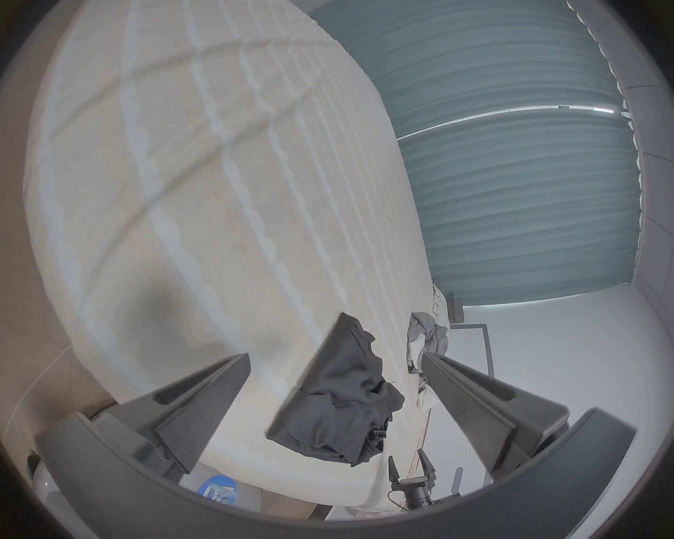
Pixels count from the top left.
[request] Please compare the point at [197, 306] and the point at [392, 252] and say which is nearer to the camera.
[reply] The point at [197, 306].
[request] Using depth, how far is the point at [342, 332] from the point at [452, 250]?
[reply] 166.8 cm.
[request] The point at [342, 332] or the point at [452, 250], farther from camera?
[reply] The point at [452, 250].
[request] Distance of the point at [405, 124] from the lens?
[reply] 118.7 cm.
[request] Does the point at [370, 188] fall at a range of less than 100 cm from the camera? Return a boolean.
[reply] True
